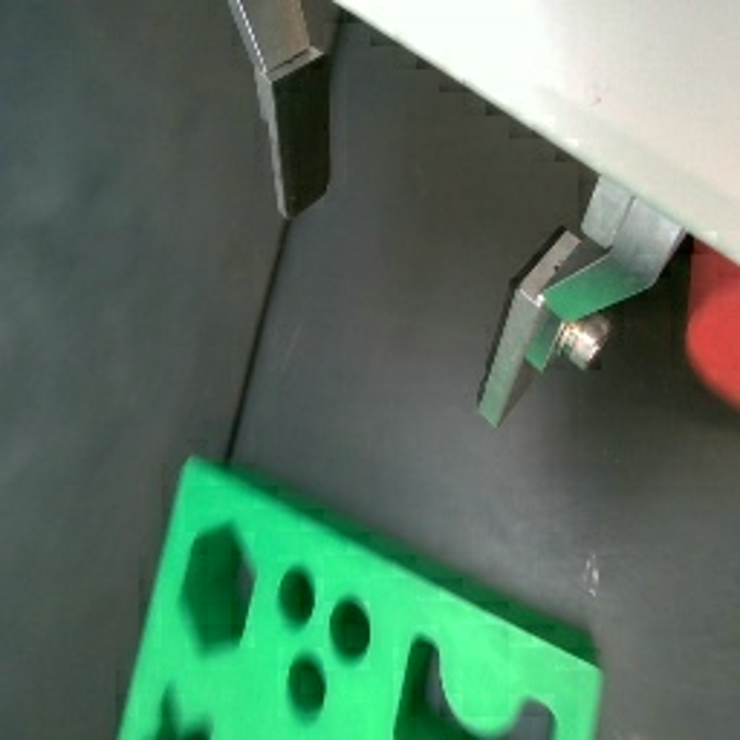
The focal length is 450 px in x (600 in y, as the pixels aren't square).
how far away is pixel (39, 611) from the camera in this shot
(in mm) 274
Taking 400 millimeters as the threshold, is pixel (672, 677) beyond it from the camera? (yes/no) No
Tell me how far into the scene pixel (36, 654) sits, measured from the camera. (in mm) 275
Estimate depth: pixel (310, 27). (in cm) 33.1
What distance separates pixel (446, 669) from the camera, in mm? 196
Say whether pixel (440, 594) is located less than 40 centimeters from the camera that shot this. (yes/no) Yes
